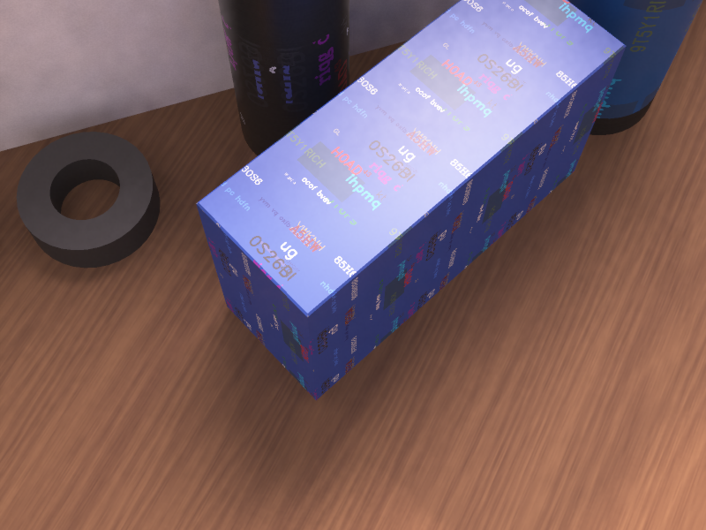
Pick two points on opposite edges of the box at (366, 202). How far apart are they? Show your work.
Physical size ≈ 19.2 cm
Edge pixels: (238, 317), (581, 12)
Apparent size = √((581 − 238)² + (317 − 12)²) = 459 px
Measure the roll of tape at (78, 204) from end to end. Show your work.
Physical size ≈ 6.0 cm
Edge pixels: (28, 230), (149, 169)
Apparent size = √((149 − 28)² + (230 − 169)²) = 136 px
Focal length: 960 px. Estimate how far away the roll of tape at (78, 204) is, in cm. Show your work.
Distance = focal length × physical size ÷ apparent size = 960 × 6.0 ÷ 136 = 42.4 cm
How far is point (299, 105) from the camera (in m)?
0.42
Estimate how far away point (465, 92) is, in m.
0.37
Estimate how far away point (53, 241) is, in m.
0.43
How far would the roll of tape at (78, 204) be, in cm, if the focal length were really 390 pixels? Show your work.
Distance = focal length × physical size ÷ apparent size = 390 × 6.0 ÷ 136 = 17.2 cm
